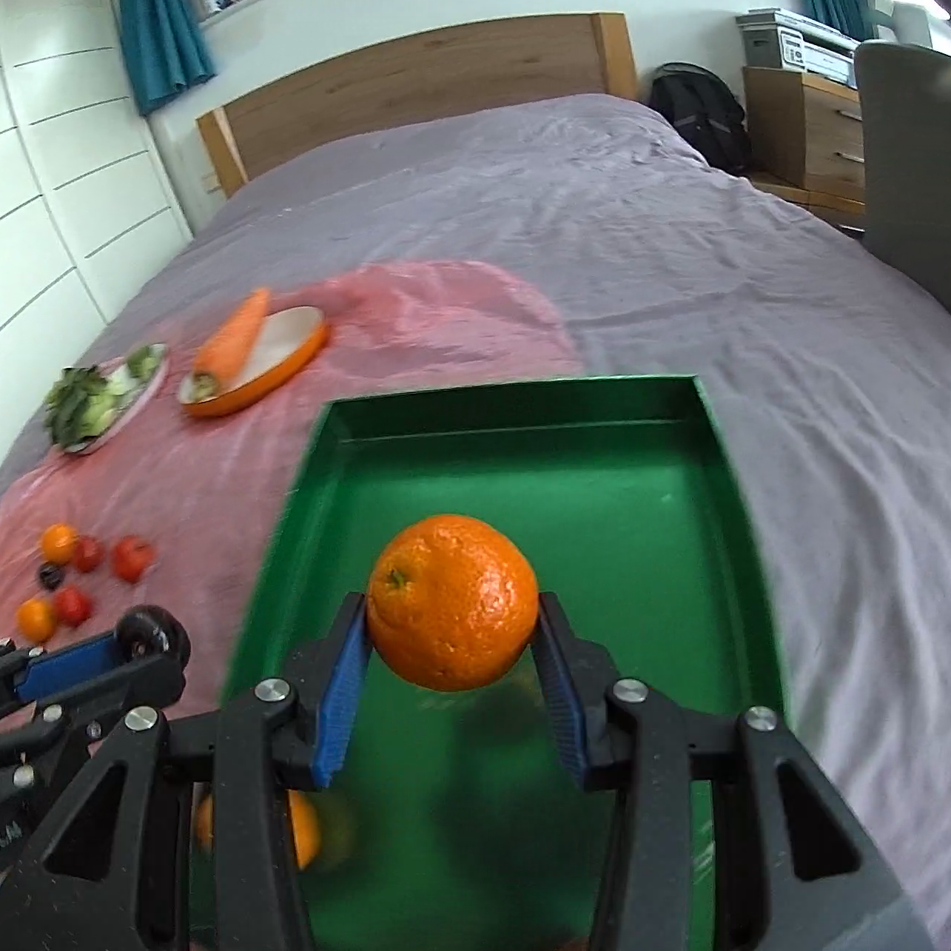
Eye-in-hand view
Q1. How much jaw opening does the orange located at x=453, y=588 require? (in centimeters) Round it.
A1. 4 centimeters.

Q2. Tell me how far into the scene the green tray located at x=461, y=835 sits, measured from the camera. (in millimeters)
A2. 133 millimeters.

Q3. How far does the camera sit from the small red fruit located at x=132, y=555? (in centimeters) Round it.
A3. 24 centimeters.

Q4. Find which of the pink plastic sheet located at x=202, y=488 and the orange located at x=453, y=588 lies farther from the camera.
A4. The pink plastic sheet.

